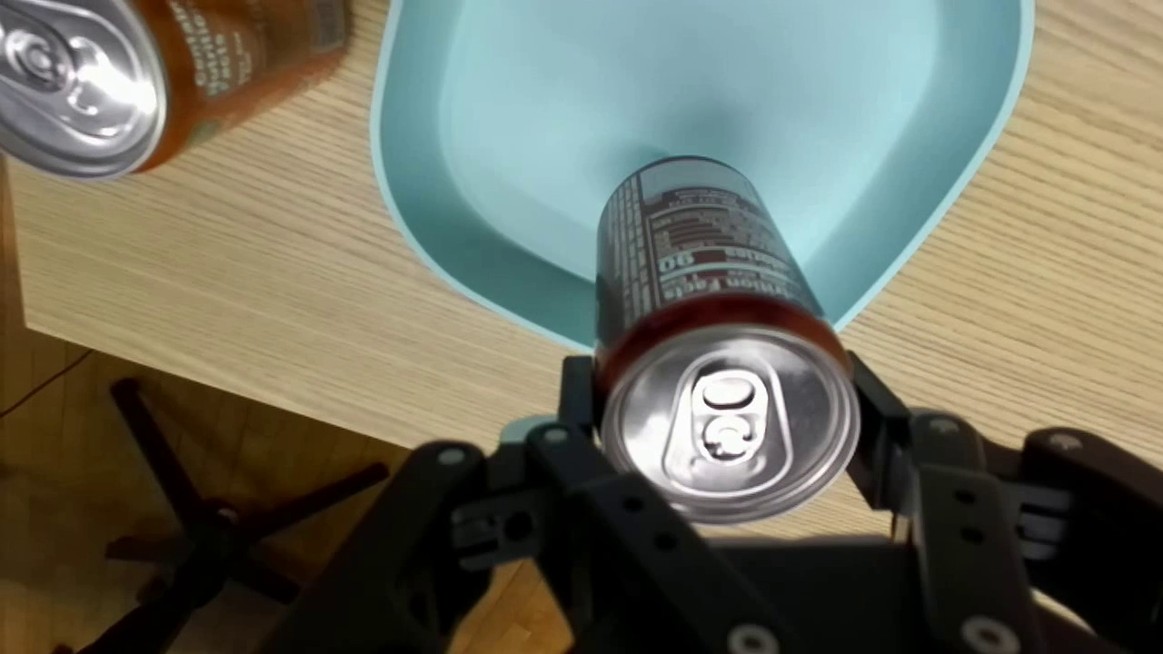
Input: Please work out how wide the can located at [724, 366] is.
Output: 5.1 cm
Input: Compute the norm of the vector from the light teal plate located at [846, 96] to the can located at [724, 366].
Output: 13.9 cm
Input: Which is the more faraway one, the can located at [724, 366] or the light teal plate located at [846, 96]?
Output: The light teal plate
